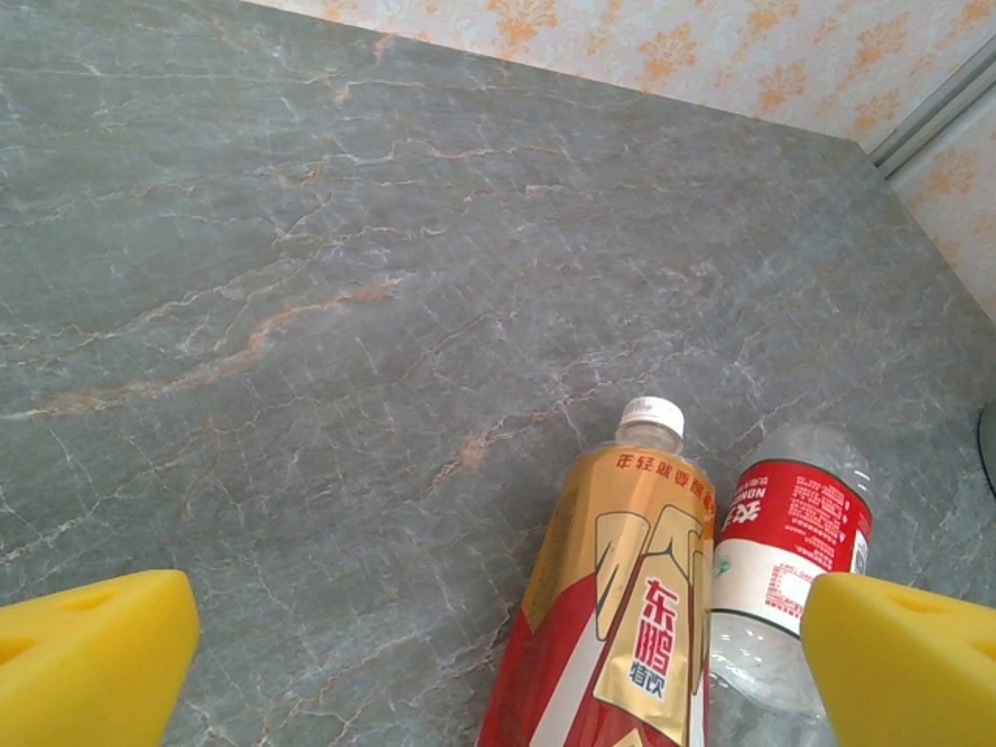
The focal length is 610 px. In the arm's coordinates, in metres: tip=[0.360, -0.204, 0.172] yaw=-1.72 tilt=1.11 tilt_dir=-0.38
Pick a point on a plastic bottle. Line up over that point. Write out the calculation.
Plastic bottle: at (797, 525)
Spot straight below the gripper: (323, 714)
Error right in the picture ≈ 0.184 m
Error up in the picture ≈ 0.074 m
Picture right, in the arm's axes = (cos(yaw), sin(yaw)) = (cos(-1.72), sin(-1.72)) = (-0.149, -0.989)
Picture up, in the arm's axes = (-sin(yaw), cos(yaw)) = (0.989, -0.149)
Move = error right · picture right + error up · picture up = 0.184 · (-0.149, -0.989) + 0.074 · (0.989, -0.149) = (0.046, -0.193) m
Target = tip + move = (0.360, -0.204) + (0.046, -0.193) = (0.406, -0.397) m
Length of the move = √(0.046² + (-0.193)²) = 0.198 m
Lined up before the move (within 0.02 m)? 0.198 ≥ 0.02, so no
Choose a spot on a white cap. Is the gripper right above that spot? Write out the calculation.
White cap: at (655, 411)
Spot straight below the gripper: (323, 714)
Error right in the picture ≈ 0.126 m
Error up in the picture ≈ 0.125 m
Picture right, in the arm's axes = (cos(yaw), sin(yaw)) = (cos(-1.72), sin(-1.72)) = (-0.149, -0.989)
Picture up, in the arm's axes = (-sin(yaw), cos(yaw)) = (0.989, -0.149)
Move = error right · picture right + error up · picture up = 0.126 · (-0.149, -0.989) + 0.125 · (0.989, -0.149) = (0.105, -0.143) m
Target = tip + move = (0.360, -0.204) + (0.105, -0.143) = (0.465, -0.347) m
Length of the move = √(0.105² + (-0.143)²) = 0.177 m
Lined up (within 0.02 m)? 0.177 ≥ 0.02, so no
